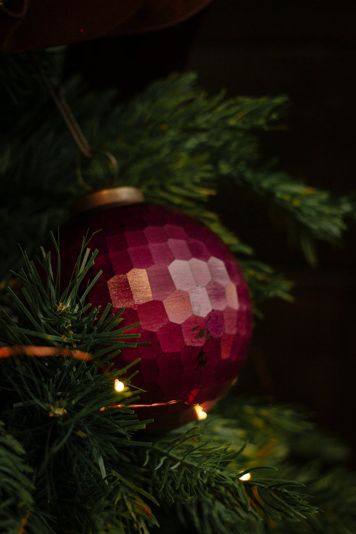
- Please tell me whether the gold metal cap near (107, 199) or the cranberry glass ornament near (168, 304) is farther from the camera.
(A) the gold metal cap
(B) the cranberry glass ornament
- (A) the gold metal cap
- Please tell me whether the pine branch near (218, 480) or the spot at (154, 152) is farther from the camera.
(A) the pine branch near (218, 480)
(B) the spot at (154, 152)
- (B) the spot at (154, 152)
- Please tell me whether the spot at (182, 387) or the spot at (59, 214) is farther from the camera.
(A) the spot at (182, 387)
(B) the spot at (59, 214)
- (B) the spot at (59, 214)
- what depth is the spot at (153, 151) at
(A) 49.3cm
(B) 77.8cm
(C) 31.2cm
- (C) 31.2cm
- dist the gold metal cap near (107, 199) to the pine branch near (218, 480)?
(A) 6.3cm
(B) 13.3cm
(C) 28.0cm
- (B) 13.3cm
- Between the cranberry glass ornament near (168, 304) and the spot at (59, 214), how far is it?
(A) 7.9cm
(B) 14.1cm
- (B) 14.1cm
